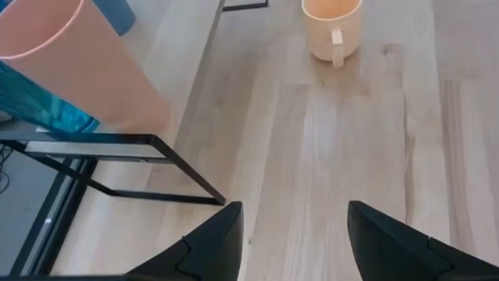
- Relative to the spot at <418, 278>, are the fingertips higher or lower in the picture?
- In the picture, the fingertips appear higher than the spot at <418, 278>.
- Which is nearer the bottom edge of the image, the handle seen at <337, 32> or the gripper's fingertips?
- The gripper's fingertips are nearer the bottom of the image than the handle seen at <337, 32>.
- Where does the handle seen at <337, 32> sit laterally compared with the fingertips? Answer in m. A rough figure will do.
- Something like 0.08 metres right.
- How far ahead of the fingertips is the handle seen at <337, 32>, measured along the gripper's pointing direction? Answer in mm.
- About 341 millimetres along the axis.
